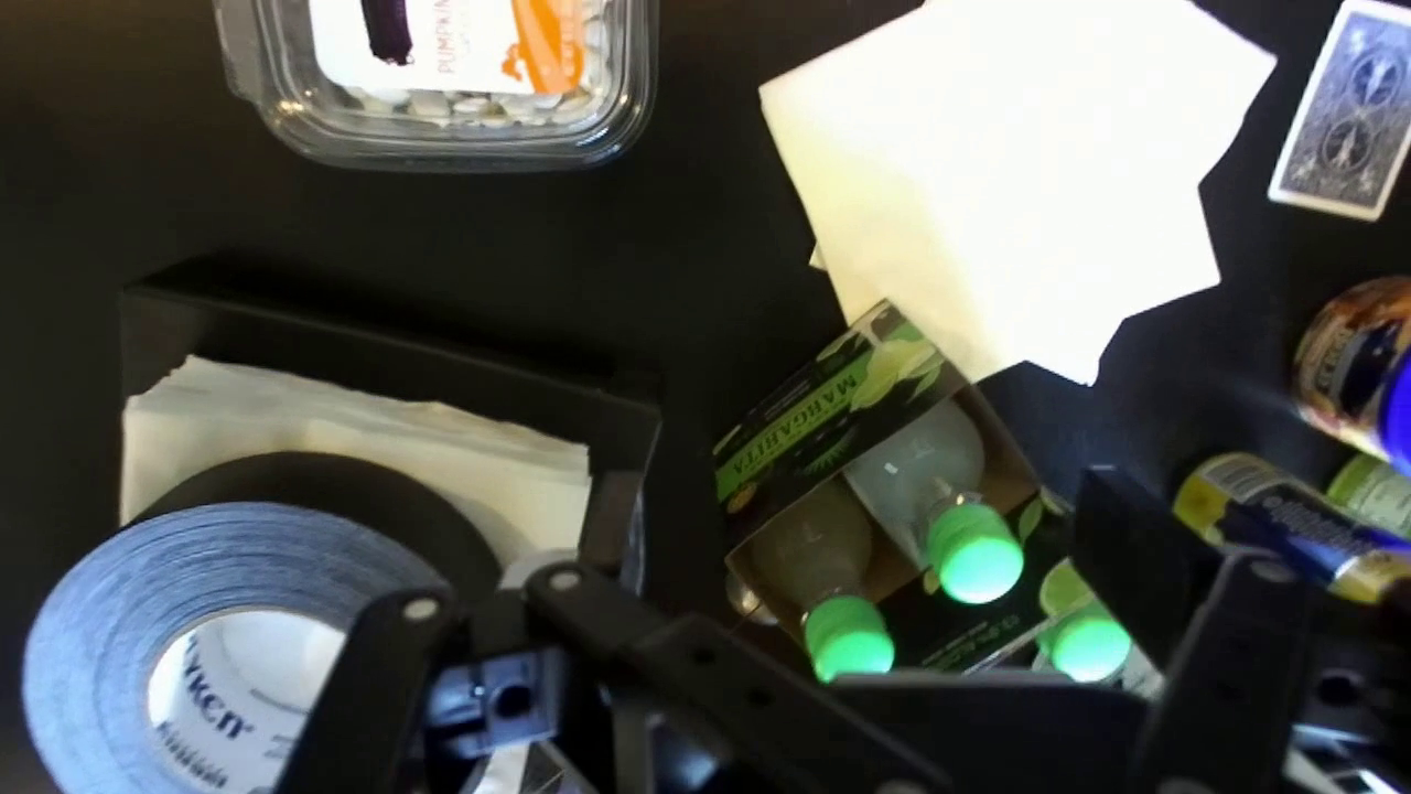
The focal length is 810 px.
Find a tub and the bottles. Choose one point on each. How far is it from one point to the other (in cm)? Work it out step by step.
Tub: pixel (474, 146), depth ~ 30.4 cm
Bottles: pixel (921, 452), depth ~ 29.8 cm
Offset in the image plane ~ 20.2 cm
Depth offset = 30.4 - 29.8 = 0.6 cm
Distance = sqrt(offset in the image plane**2 + depth offset**2) = sqrt(20.2**2 + 0.6**2) = 20.2 cm
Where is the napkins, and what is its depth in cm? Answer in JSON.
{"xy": [1003, 178], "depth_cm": 37.9}
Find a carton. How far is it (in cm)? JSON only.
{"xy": [788, 435], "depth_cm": 34.5}
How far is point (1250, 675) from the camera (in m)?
0.087
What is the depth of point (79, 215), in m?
0.351
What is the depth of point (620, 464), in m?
0.353
